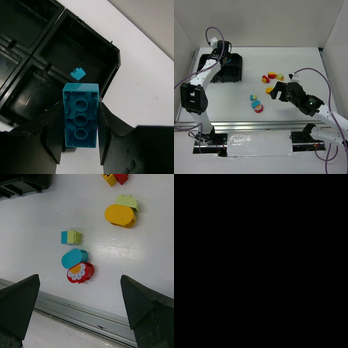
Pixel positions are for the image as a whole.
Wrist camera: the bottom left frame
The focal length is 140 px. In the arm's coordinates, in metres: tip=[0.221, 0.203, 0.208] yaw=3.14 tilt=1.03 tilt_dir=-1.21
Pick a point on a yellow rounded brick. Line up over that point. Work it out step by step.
Yellow rounded brick: pixel (120, 215)
Spot straight below the gripper: (127, 273)
Offset right in the image ≈ -0.003 m
Offset up in the image ≈ 0.118 m
Image right, in the arm's axes = (cos(yaw), sin(yaw)) = (cos(3.14), sin(3.14)) = (-1.000, 0.002)
Image up, in the arm's axes = (-sin(yaw), cos(yaw)) = (-0.002, -1.000)
Move = offset right · image right + offset up · image up = -0.003 · (-1.000, 0.002) + 0.118 · (-0.002, -1.000) = (0.003, -0.118) m
Goal = tip + move = (0.221, 0.203) + (0.003, -0.118) = (0.224, 0.085) m
Distance to move = √(0.003² + (-0.118)²) = 0.118 m
Lined up before moving (within 0.02 m)? 0.118 ≥ 0.02, so no
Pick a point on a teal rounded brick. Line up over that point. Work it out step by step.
Teal rounded brick: pixel (73, 258)
Spot straight below the gripper: (127, 273)
Offset right in the image ≈ -0.119 m
Offset up in the image ≈ 0.035 m
Image right, in the arm's axes = (cos(yaw), sin(yaw)) = (cos(3.14), sin(3.14)) = (-1.000, 0.002)
Image up, in the arm's axes = (-sin(yaw), cos(yaw)) = (-0.002, -1.000)
Move = offset right · image right + offset up · image up = -0.119 · (-1.000, 0.002) + 0.035 · (-0.002, -1.000) = (0.119, -0.035) m
Goal = tip + move = (0.221, 0.203) + (0.119, -0.035) = (0.340, 0.168) m
Distance to move = √(0.119² + (-0.035)²) = 0.124 m
Lined up before moving (within 0.02 m)? 0.124 ≥ 0.02, so no
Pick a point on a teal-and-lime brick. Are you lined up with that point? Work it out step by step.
Teal-and-lime brick: pixel (71, 237)
Spot straight below the gripper: (127, 273)
Offset right in the image ≈ -0.126 m
Offset up in the image ≈ 0.087 m
Image right, in the arm's axes = (cos(yaw), sin(yaw)) = (cos(3.14), sin(3.14)) = (-1.000, 0.002)
Image up, in the arm's axes = (-sin(yaw), cos(yaw)) = (-0.002, -1.000)
Move = offset right · image right + offset up · image up = -0.126 · (-1.000, 0.002) + 0.087 · (-0.002, -1.000) = (0.126, -0.087) m
Goal = tip + move = (0.221, 0.203) + (0.126, -0.087) = (0.347, 0.116) m
Distance to move = √(0.126² + (-0.087)²) = 0.153 m
Lined up (within 0.02 m)? 0.153 ≥ 0.02, so no
